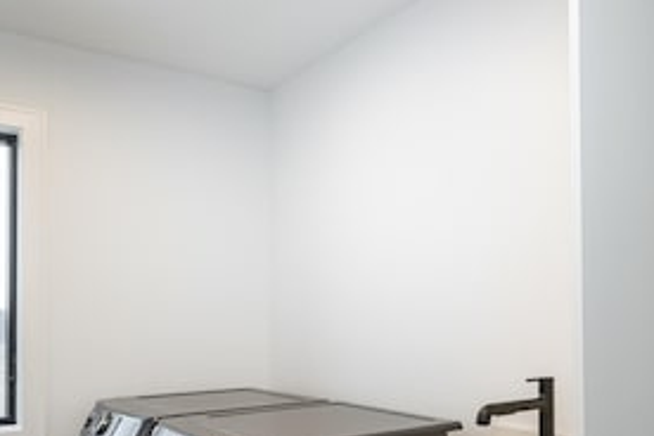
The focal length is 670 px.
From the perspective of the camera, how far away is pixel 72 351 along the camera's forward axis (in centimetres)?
276

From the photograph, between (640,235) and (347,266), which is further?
(347,266)

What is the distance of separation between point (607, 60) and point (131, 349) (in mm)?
2363

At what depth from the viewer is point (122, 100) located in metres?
2.99

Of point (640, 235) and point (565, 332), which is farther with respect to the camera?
point (565, 332)

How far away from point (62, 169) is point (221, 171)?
0.63m

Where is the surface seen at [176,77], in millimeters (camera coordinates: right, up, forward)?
(-612, 579, 3127)

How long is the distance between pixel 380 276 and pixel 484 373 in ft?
2.06

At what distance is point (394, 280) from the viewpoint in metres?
2.33

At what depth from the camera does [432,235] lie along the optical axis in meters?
2.17

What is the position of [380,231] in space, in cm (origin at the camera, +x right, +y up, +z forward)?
(20, -5, 243)

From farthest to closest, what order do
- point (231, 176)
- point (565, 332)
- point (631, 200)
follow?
1. point (231, 176)
2. point (565, 332)
3. point (631, 200)

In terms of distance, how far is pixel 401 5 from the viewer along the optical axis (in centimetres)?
242

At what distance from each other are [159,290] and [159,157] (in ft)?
1.84

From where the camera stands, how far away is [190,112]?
3.13 meters

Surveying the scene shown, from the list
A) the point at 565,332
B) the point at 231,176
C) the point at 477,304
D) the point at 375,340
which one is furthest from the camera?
the point at 231,176

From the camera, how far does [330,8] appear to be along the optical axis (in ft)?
8.12

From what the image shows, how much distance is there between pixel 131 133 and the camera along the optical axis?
299 cm

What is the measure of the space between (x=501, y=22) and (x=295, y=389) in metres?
1.71

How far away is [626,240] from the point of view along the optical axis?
0.98m

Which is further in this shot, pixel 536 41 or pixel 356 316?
pixel 356 316

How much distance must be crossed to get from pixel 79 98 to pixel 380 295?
1449 mm

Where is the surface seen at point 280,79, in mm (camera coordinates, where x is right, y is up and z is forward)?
(-178, 600, 3190)
